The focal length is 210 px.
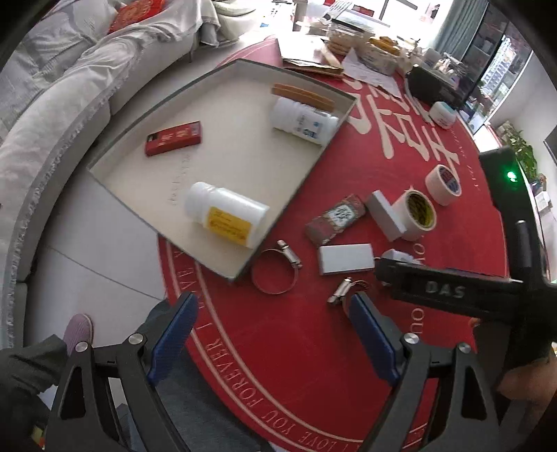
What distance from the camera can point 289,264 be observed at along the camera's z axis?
17.9cm

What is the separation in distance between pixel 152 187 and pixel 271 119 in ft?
0.484

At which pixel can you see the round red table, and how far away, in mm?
[400, 174], 238 mm

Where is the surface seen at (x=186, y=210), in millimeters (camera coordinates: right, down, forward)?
(-67, -21, 154)

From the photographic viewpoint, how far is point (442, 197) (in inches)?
8.59

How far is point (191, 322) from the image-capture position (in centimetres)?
9.8

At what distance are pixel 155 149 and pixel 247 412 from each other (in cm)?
27.4

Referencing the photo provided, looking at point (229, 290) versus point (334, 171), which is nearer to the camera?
point (229, 290)

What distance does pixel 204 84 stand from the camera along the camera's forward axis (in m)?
0.245

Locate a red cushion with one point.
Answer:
(136,13)

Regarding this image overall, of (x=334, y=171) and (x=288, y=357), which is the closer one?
(x=288, y=357)

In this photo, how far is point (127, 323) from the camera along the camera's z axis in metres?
0.512

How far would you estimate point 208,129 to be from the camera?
0.226m

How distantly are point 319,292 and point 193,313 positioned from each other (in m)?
0.107

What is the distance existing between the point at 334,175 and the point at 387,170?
82 mm

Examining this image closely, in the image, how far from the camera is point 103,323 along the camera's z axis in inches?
19.37

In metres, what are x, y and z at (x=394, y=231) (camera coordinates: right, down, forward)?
(0.117, -0.006, 0.184)

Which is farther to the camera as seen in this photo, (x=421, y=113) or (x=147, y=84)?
(x=147, y=84)

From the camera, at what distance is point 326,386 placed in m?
0.142
